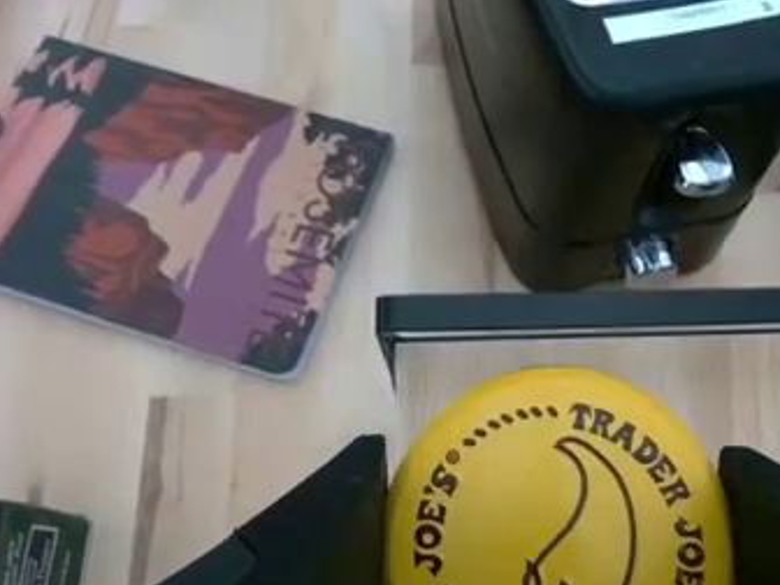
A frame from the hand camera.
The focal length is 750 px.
> OK, so which way does the toaster at (634, 66) need to be slid to line up with the gripper, left or right in this view?
1) left 2) right
1) left
> Which vertical image direction gets the gripper out of the way of the toaster at (634, 66)?
1) down 2) up
1) down
> Within the camera frame, is the yellow-lidded jar at (558, 546) situated up or down from the toaster at (634, 66)?
1) down 2) up
1) down
> Relative to the toaster at (634, 66), is the yellow-lidded jar at (558, 546) farther from or closer to the camera?
1) closer 2) farther
1) closer
